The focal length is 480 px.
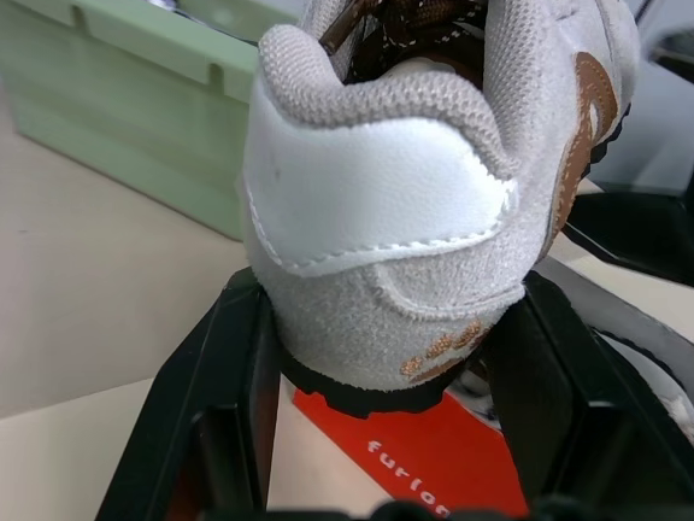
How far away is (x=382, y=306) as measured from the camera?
0.065 m

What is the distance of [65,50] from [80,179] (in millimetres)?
96

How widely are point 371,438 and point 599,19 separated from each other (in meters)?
0.191

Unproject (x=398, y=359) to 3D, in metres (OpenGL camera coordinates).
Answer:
(0.008, -0.015, -0.073)

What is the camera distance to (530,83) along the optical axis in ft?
0.205

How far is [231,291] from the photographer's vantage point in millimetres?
77

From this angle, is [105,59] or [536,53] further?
[105,59]

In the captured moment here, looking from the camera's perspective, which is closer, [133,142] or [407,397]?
[407,397]

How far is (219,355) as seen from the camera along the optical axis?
0.214ft

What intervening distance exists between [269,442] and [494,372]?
0.130 feet

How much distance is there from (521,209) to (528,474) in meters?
0.040

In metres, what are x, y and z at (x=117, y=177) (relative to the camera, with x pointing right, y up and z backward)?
(-0.174, 0.063, -0.354)

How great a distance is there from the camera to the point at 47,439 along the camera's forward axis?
19.9 centimetres

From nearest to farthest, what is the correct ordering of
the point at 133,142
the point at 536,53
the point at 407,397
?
the point at 536,53 < the point at 407,397 < the point at 133,142

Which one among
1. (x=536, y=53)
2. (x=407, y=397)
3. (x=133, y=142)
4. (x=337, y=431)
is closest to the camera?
(x=536, y=53)

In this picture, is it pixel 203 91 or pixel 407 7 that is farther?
pixel 203 91

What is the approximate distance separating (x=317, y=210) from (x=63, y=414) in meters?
0.208

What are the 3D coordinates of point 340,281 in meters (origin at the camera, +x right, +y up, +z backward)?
(-0.001, -0.003, -0.064)

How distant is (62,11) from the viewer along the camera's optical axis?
27.0 cm

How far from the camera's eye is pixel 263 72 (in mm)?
65

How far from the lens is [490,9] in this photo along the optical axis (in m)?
0.069

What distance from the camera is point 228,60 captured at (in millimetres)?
247
